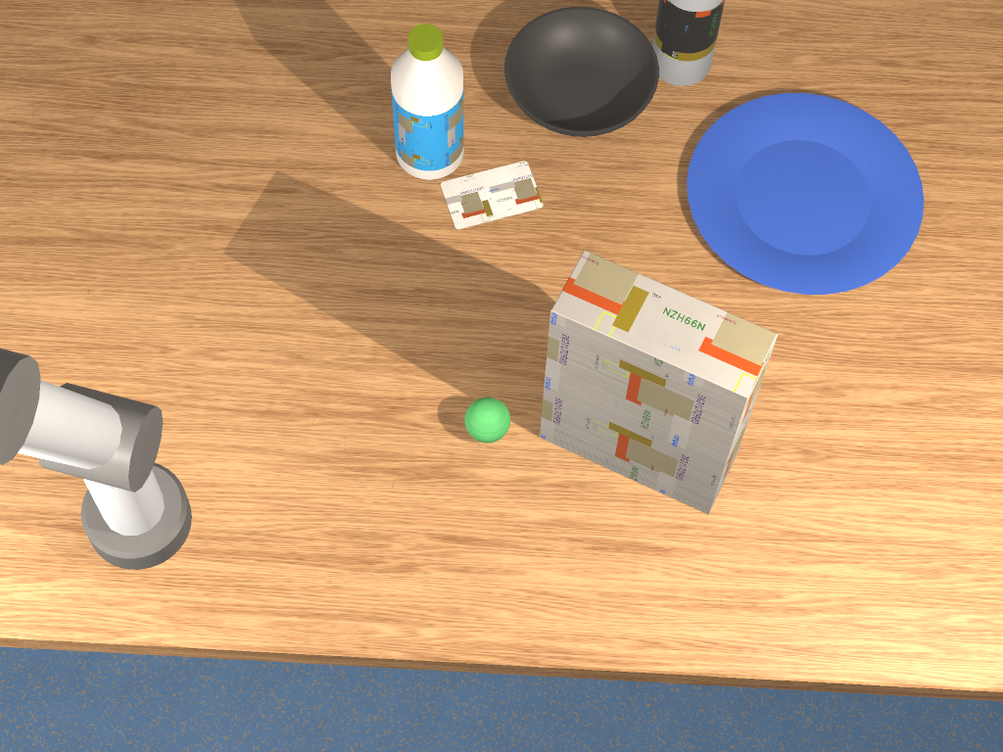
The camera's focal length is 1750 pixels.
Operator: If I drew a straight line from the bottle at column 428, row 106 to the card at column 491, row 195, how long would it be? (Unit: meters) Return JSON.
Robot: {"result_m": 0.13}
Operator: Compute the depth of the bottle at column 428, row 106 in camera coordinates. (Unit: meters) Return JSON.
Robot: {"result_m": 1.54}
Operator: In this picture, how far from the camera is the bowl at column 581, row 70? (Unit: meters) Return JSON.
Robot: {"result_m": 1.70}
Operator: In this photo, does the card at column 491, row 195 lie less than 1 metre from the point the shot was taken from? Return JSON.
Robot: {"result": false}
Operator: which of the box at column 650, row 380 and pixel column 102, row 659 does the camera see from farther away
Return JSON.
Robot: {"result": "pixel column 102, row 659"}
